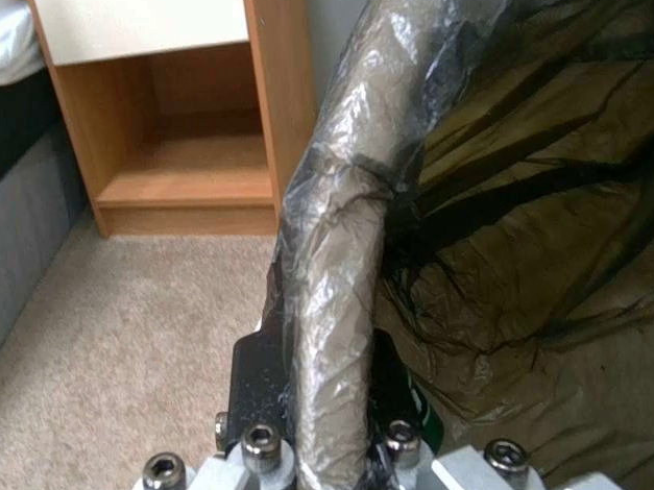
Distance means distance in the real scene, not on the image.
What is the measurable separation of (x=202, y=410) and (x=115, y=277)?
0.289m

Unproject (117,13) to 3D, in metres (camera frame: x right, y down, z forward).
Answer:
(-0.282, -0.233, 0.660)

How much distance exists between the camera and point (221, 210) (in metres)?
0.812

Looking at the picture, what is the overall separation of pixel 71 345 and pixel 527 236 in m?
0.650

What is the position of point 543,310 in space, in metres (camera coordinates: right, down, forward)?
(0.090, 0.021, 0.226)

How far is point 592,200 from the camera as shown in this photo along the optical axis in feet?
0.734

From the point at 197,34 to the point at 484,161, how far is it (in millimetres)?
532

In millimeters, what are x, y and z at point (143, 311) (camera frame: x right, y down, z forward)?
(-272, 73, 716)

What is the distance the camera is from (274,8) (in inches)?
27.97

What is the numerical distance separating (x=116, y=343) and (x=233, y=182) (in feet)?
0.876

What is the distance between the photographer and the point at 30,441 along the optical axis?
22.82 inches

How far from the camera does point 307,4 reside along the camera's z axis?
884 mm

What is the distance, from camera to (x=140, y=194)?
83.0 cm

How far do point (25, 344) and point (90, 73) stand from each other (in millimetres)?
346

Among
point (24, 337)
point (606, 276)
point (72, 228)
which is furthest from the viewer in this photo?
point (72, 228)

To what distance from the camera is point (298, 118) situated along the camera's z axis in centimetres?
82.2

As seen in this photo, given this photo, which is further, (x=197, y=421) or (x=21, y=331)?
(x=21, y=331)

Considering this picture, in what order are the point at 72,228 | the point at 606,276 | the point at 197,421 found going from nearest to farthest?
the point at 606,276, the point at 197,421, the point at 72,228

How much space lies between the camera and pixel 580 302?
22.4cm

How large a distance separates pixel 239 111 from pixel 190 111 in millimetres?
106

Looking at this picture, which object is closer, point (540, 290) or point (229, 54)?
point (540, 290)

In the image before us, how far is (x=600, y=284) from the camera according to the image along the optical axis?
0.223m
